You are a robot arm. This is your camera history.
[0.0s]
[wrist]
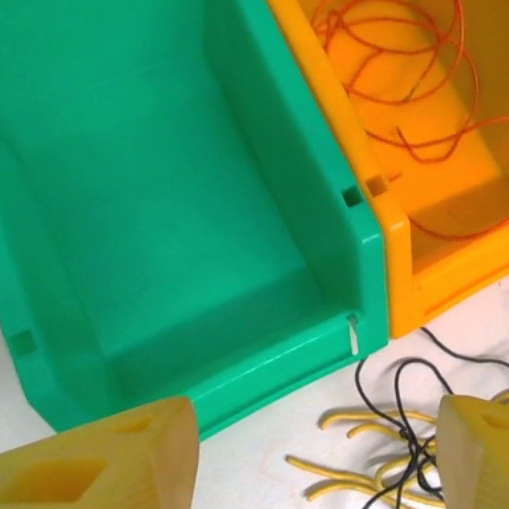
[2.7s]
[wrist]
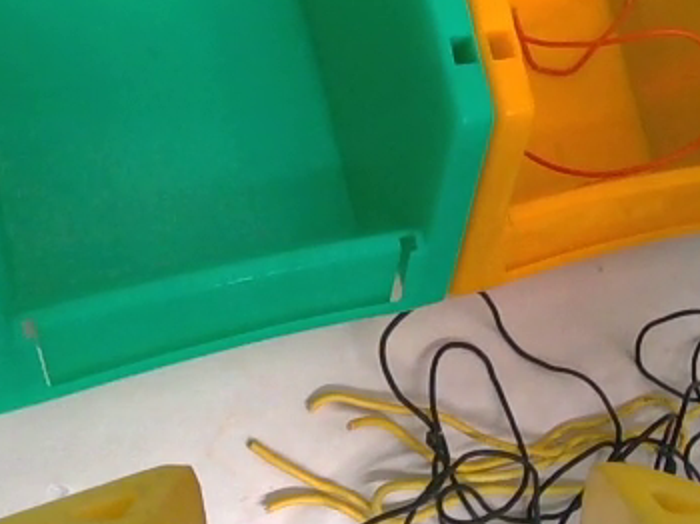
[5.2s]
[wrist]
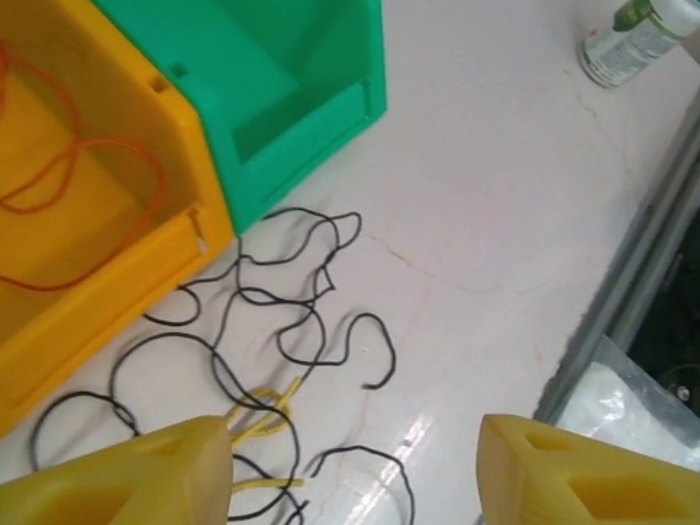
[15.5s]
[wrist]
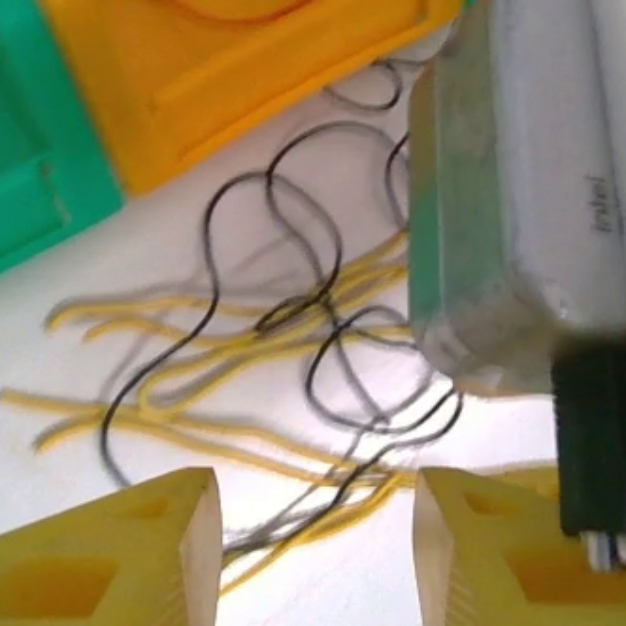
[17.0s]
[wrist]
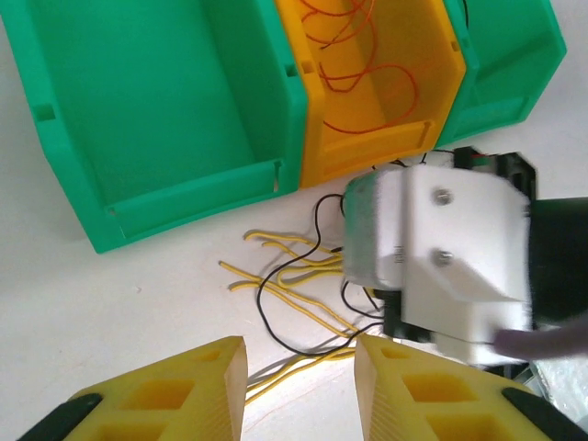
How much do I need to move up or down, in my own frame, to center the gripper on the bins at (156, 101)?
Up 41 mm.

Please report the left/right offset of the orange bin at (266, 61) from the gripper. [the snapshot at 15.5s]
Left 13 mm.

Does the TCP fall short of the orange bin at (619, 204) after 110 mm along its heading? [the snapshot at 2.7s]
Yes.

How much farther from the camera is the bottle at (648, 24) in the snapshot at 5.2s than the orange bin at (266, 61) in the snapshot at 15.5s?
217 mm.

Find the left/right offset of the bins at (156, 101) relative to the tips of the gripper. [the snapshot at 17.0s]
Left 92 mm.

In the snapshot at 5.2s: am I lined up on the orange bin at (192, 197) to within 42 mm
No.

